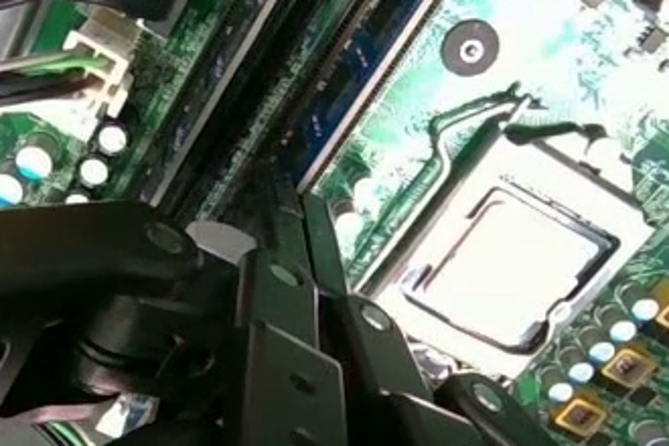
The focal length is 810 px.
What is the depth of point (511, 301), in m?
0.192
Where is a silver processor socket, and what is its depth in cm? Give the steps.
Pixel: (534, 221)
Edge pixels: (427, 342), (604, 139)
Apparent span = √((604 − 427)² + (342 − 139)²) = 269 px
Real span ≈ 6.2 cm
Depth = focal length × real span ÷ apparent span = 810 × 6.2 ÷ 269 = 18.7 cm
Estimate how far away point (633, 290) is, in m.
0.193
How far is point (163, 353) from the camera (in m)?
0.110
